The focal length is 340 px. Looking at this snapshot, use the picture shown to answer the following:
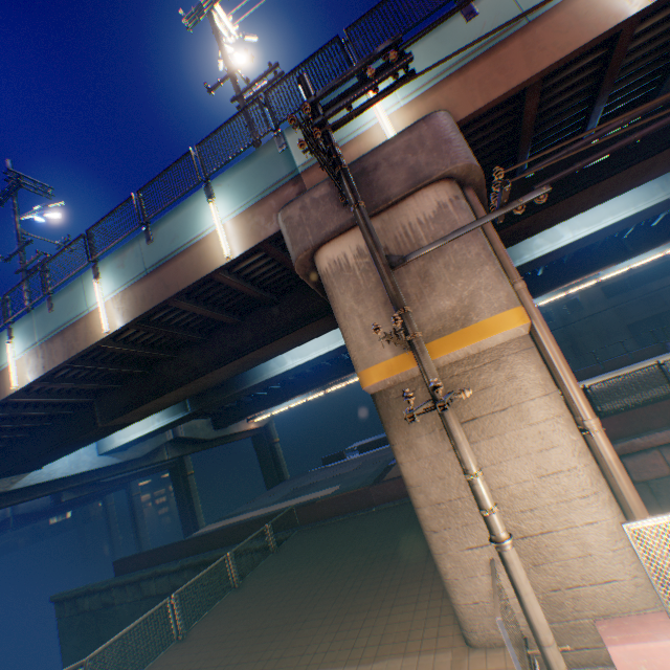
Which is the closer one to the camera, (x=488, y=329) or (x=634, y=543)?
(x=634, y=543)

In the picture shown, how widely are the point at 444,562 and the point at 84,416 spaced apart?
56.0 feet

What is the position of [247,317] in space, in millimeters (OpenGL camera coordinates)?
(-3376, 667, -12938)

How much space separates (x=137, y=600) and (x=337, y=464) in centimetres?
2031

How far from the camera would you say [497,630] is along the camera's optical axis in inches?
213

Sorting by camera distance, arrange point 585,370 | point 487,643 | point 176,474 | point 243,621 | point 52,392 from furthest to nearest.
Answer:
point 176,474, point 585,370, point 52,392, point 243,621, point 487,643

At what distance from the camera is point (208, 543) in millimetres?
18578

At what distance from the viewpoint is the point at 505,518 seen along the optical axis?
5531 mm

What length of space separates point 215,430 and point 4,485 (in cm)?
1637

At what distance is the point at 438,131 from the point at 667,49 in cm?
615

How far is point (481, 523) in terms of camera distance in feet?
18.5

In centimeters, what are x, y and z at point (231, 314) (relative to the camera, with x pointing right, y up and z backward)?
(-389, 77, -1263)

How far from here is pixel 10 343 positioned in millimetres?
12508

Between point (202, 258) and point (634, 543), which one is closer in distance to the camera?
point (634, 543)

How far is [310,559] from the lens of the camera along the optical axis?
12.0 m

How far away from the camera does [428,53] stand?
7.57m

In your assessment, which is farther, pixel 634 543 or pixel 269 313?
pixel 269 313

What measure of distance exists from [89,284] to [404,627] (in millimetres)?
13035

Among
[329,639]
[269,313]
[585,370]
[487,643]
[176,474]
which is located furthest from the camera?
[176,474]

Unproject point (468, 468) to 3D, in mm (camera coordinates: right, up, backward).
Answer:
(1670, -1670, -4191)

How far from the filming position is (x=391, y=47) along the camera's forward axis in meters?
5.15

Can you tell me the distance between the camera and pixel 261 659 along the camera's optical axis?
7.33 m

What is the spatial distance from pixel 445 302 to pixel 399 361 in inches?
55.0
